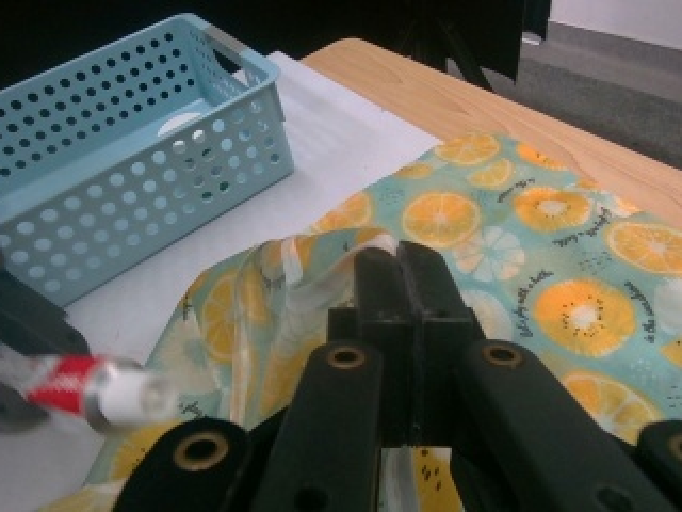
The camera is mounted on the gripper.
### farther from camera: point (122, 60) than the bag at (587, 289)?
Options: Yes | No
Yes

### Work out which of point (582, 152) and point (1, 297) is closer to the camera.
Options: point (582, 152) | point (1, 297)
point (1, 297)

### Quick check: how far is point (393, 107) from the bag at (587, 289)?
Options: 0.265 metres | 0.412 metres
0.265 metres

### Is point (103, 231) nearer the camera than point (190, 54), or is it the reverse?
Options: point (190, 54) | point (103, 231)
point (103, 231)

